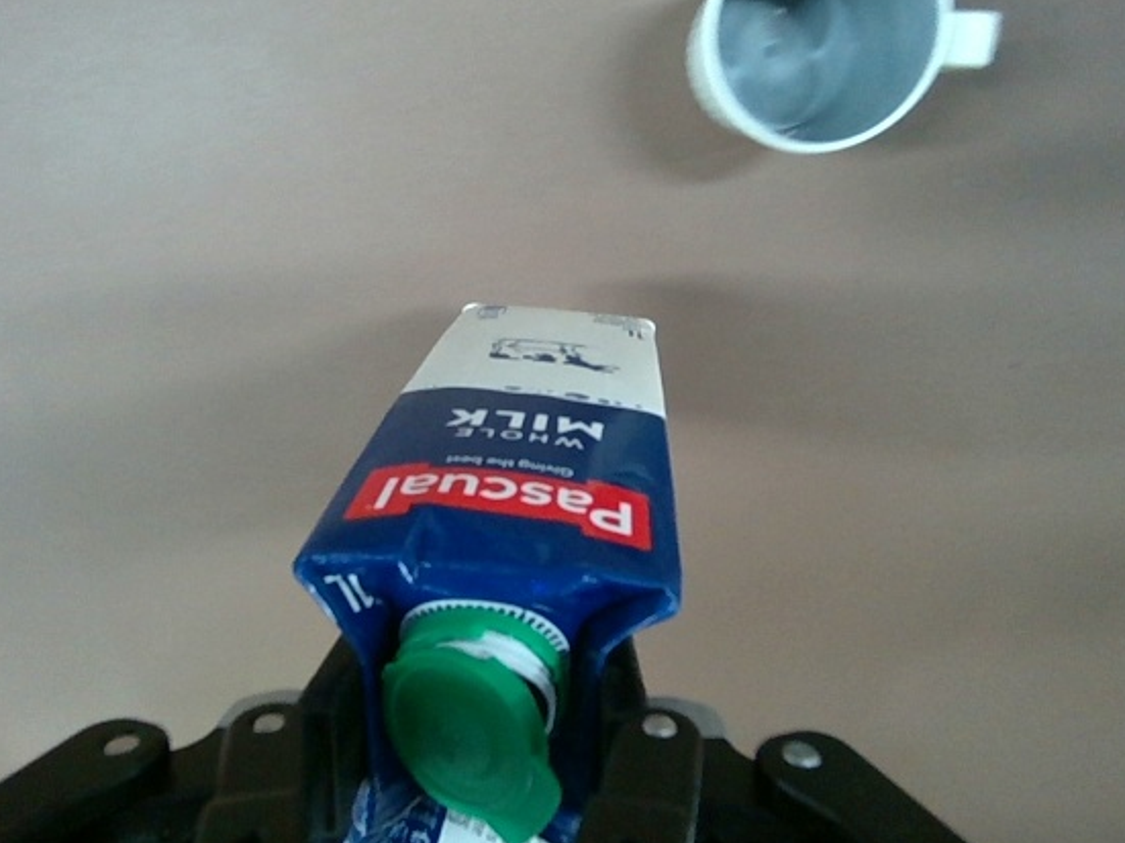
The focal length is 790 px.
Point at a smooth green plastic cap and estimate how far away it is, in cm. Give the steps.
Position in the image: (464, 725)
Edge pixels: (445, 611), (485, 821)
Size in pixels = √((485 − 445)² + (821 − 611)²) = 214 px
Actual size ≈ 3.5 cm
Distance = focal length × actual size / size in pixels = 790 × 3.5 / 214 = 12.9 cm
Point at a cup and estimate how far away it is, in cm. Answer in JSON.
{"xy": [827, 23], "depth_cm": 35.8}
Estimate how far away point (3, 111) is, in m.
0.41
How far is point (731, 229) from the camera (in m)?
0.39
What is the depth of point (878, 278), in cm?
39.2
